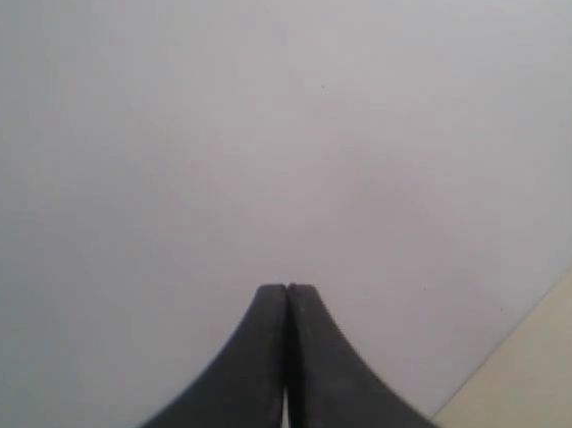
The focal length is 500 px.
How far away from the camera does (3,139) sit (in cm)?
61.7

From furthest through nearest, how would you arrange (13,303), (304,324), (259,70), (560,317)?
(560,317) > (259,70) > (13,303) > (304,324)

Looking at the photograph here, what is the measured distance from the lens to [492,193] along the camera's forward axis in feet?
2.84

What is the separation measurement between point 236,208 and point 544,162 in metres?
0.57

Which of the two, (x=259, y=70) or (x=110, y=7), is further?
(x=259, y=70)

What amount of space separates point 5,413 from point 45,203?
0.843 ft

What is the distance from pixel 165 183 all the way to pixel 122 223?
0.248ft

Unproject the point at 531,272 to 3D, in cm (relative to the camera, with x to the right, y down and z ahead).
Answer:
(43.3, 10.2, 89.9)

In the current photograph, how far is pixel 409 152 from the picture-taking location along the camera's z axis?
2.643ft

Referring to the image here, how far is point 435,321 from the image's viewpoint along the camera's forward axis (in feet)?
2.74

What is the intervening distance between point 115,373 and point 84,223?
199 mm

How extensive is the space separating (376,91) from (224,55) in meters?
0.24

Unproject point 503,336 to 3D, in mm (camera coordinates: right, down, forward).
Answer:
(372, 209, 880)

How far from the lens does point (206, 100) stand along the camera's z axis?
694mm

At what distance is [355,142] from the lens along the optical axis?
77.3cm

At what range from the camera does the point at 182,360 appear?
0.70 meters

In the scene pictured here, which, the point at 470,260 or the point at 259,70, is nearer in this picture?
the point at 259,70

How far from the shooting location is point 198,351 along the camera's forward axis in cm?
70.4

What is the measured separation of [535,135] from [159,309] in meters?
0.70

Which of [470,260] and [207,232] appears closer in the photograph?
[207,232]

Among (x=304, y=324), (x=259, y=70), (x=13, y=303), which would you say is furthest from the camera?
(x=259, y=70)

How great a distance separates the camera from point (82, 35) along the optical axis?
0.64 metres

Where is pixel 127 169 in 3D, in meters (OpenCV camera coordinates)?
(-0.209, -0.059, 0.664)
